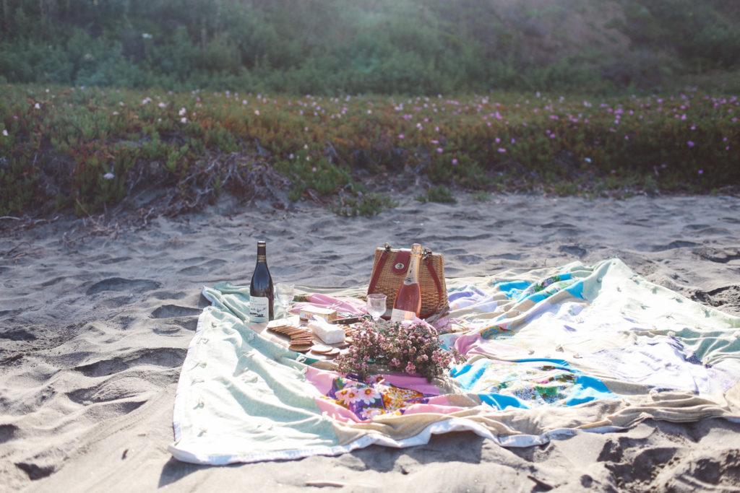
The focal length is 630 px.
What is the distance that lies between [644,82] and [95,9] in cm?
1232

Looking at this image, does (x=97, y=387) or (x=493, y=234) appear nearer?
(x=97, y=387)

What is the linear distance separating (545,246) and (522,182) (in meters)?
2.76

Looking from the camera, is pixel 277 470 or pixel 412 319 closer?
pixel 277 470

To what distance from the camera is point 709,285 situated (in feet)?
15.6

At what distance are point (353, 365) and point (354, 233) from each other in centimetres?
356

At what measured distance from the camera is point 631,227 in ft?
23.0

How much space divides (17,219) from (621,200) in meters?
7.18

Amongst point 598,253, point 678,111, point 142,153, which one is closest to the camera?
point 598,253

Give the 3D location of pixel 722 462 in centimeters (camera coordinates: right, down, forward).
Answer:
(133, 82, 239)

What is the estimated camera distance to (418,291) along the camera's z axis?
3.83m

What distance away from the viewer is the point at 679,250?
5.78 meters

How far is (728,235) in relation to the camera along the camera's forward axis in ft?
21.0

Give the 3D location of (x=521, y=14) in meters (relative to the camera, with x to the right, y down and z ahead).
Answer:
(4.52, -6.95, 18.88)

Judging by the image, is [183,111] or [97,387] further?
[183,111]

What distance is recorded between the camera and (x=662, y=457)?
2502 mm

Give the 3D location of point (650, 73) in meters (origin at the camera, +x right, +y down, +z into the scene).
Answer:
(6.68, -4.13, 15.04)

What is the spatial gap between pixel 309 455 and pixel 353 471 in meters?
0.20

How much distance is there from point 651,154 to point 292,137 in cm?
541

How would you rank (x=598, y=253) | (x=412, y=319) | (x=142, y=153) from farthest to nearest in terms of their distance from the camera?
(x=142, y=153)
(x=598, y=253)
(x=412, y=319)

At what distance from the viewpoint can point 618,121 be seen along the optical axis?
9.95 metres

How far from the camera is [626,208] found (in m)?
7.84

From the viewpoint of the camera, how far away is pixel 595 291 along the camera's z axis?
455 centimetres
